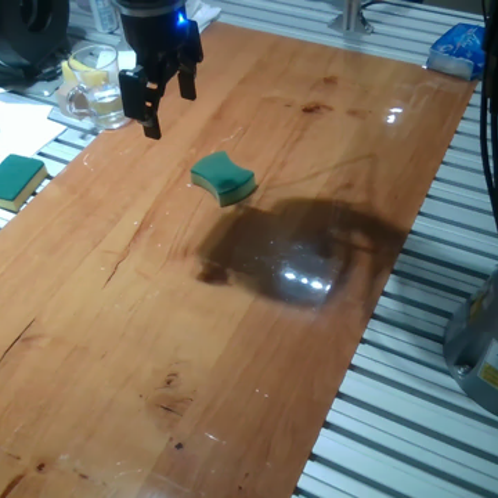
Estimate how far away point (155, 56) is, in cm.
74.3
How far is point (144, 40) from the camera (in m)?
0.719
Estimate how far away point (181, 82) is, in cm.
84.8
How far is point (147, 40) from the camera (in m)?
0.717
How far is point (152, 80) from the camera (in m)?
0.764
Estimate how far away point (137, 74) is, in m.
0.723
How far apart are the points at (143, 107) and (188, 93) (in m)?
0.123
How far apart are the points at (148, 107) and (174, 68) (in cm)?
6.3
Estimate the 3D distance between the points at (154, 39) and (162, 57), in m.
0.042
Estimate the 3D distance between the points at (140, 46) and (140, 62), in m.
0.024
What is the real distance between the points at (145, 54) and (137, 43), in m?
0.015
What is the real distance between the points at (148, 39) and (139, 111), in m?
0.083
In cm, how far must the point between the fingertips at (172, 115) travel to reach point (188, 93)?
4.3
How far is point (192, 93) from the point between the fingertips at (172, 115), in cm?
4.4
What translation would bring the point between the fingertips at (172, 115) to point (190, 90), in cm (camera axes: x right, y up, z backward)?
2.2, 3.6, -1.3
